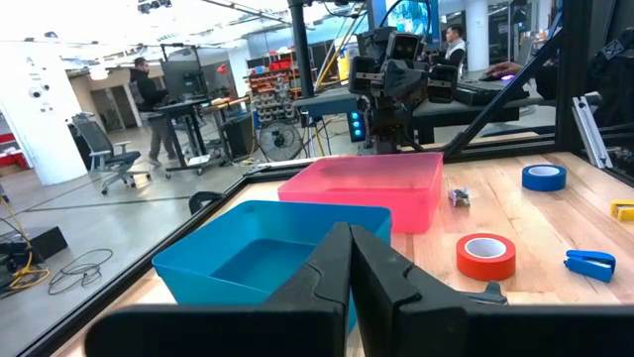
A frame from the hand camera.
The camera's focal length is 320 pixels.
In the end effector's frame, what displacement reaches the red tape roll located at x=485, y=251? 0.182 m to the right, 0.147 m down, 0.225 m forward.
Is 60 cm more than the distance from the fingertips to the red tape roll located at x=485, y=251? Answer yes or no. Yes.
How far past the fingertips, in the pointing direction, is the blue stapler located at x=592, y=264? 0.176 m.
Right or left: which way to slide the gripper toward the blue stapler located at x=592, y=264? Right.
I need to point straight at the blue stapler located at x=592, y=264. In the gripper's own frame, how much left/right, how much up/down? 0.263 m to the right, 0.131 m down.
